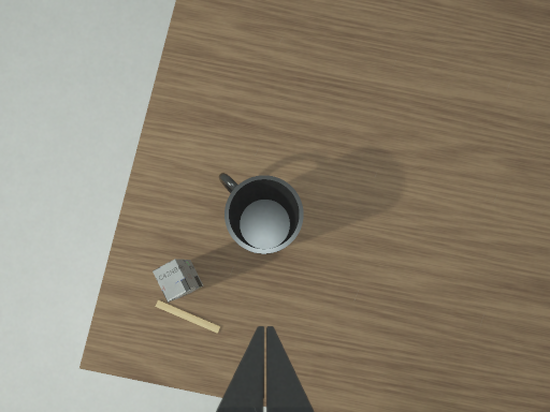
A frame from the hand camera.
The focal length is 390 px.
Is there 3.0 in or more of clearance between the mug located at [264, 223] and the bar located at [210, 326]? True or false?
True.
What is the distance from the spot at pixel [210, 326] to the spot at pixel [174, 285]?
4.2 in.
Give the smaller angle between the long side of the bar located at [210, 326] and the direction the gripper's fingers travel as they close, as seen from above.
22°.
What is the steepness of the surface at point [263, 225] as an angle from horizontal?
0°.
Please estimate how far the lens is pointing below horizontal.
81°.
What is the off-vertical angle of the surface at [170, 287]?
90°.
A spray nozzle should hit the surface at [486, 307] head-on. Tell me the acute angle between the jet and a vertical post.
0°.
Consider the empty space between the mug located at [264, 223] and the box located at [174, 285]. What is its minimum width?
2.7 in.
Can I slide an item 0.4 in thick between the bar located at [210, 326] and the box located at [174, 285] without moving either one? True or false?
True.
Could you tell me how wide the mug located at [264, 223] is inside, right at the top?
3.0 in.
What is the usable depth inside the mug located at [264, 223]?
4.3 in.
